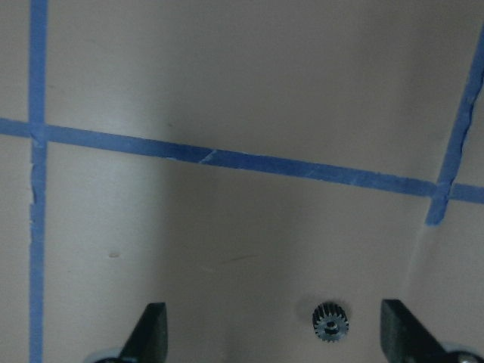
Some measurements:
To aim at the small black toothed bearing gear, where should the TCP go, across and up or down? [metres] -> 0.040m to the right, 0.034m down.
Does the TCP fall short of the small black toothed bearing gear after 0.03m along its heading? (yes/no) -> Yes.
